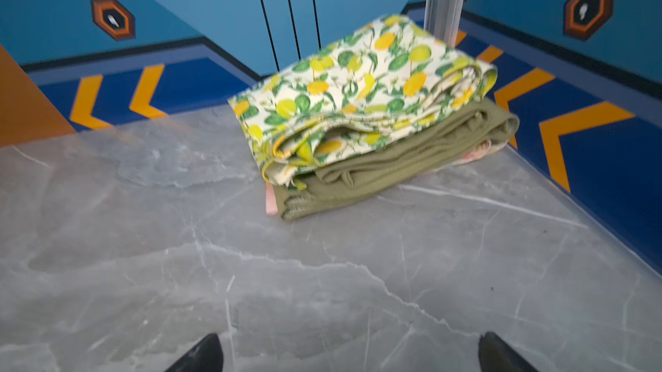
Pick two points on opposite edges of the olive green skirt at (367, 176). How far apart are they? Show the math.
Real span ≈ 22.5 cm
Endpoints: (280, 214), (512, 114)
Apparent span = √((512 - 280)² + (214 - 114)²) = 253 px
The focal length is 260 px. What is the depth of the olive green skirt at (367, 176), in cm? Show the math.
Distance from the camera = focal length · real span / apparent span = 260 · 22.5 / 253 = 23.1 cm
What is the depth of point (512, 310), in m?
0.165
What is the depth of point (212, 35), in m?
0.369
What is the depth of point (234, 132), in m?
0.336
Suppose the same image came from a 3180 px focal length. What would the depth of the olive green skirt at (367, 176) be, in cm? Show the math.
Distance from the camera = focal length · real span / apparent span = 3180 · 22.5 / 253 = 282.8 cm
